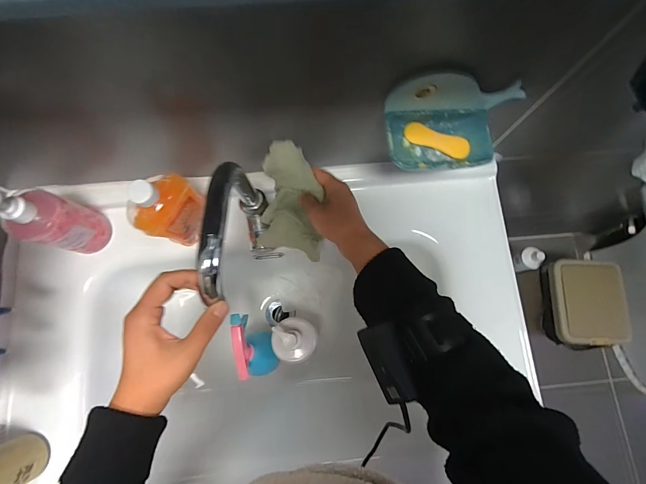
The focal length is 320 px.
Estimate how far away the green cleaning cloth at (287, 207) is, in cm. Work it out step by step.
Edge pixels: (289, 140), (284, 247)
Real span ≈ 14.5 cm
Span in pixels = √((289 - 284)² + (247 - 140)²) = 107 px
Depth = focal length × real span / span in pixels = 320 × 14.5 / 107 = 43.4 cm
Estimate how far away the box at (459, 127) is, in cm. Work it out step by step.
Edge pixels: (386, 99), (524, 98)
Real span ≈ 16.0 cm
Span in pixels = √((524 - 386)² + (99 - 98)²) = 138 px
Depth = focal length × real span / span in pixels = 320 × 16.0 / 138 = 37.1 cm
